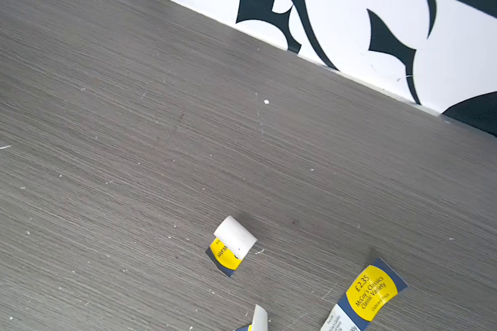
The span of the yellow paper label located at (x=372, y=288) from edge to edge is 5.5 cm.
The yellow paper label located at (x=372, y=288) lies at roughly 33.1 cm from the camera.
